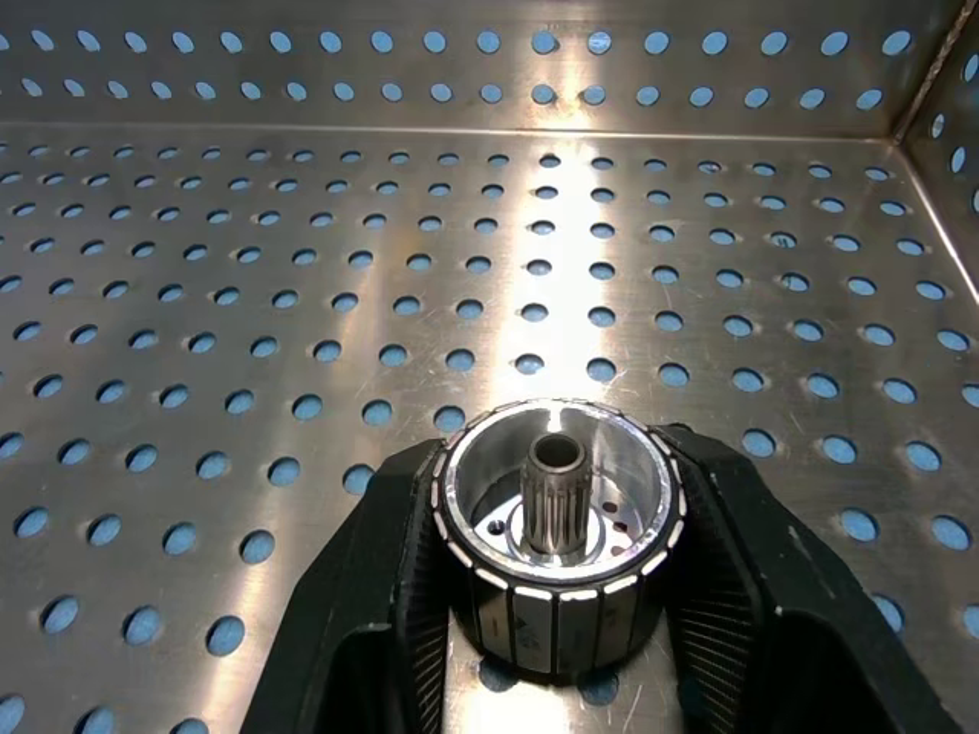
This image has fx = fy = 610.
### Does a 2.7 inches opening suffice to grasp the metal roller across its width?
Yes.

